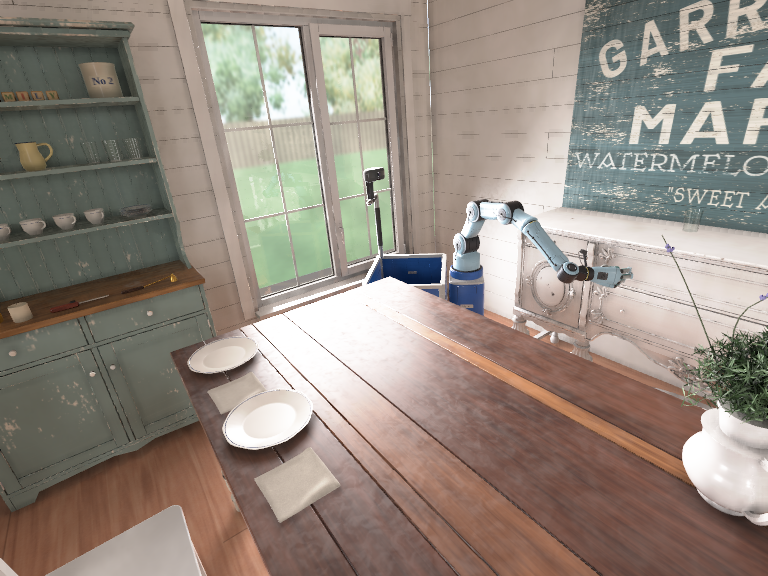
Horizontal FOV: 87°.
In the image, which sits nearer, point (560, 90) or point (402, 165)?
point (560, 90)

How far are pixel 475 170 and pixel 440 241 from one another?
30.04 inches

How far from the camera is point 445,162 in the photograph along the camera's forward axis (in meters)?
3.313

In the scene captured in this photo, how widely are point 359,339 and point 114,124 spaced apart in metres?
1.754

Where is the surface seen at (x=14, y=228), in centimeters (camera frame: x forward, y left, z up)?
(197.2, 180.6, 29.1)

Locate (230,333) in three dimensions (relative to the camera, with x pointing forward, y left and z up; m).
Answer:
(1.676, 0.638, -0.189)

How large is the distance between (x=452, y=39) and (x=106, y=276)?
9.024 ft

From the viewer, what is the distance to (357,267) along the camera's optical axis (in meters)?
3.303

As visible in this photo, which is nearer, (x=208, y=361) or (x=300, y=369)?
(x=300, y=369)

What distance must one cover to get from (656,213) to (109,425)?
3.018 m

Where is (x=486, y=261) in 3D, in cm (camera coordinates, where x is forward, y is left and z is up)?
(326.4, -82.9, 21.4)

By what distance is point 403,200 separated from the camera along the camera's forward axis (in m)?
3.417

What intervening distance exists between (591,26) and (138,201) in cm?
261.7

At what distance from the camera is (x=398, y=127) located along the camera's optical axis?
3.192 meters

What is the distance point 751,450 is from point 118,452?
2.550 metres

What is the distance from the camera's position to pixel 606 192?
2.273m

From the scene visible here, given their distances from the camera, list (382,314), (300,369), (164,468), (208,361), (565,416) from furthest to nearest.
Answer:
(164,468) > (382,314) > (208,361) > (300,369) > (565,416)

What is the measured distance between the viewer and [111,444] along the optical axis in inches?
82.17

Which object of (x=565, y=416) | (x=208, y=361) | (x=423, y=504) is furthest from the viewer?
(x=208, y=361)

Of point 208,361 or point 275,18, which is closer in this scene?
point 208,361

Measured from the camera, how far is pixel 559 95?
240.1 cm

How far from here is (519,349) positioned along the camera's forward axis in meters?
1.392

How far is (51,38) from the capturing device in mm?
1731
